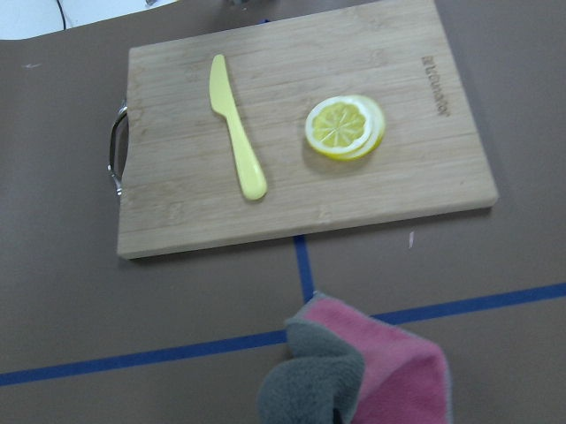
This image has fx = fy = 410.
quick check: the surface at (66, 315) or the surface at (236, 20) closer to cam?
Closer: the surface at (66, 315)

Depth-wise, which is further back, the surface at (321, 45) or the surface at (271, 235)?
The surface at (321, 45) is further.

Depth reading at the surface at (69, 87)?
I'd say 46.5 cm.

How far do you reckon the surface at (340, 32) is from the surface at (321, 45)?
They're about 2.5 cm apart.

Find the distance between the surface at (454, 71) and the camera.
38.6 cm or so.

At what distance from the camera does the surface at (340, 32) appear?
The depth is 42.2 cm.

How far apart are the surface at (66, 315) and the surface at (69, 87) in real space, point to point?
Best guess: 26.1 cm.

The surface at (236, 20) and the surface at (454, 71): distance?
About 24.4 cm.

